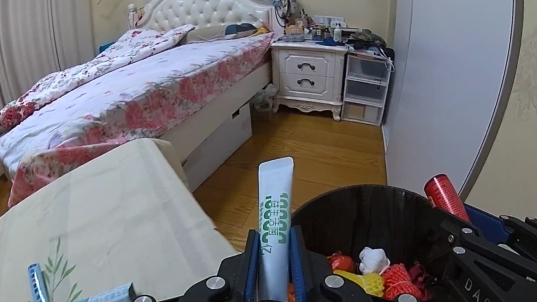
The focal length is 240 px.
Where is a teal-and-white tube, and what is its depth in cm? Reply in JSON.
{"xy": [273, 174], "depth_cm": 14.4}
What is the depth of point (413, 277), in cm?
27.7
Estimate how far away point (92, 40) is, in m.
1.972
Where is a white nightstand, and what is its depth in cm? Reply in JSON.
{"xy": [308, 71], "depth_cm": 155.1}
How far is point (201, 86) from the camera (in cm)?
93.1
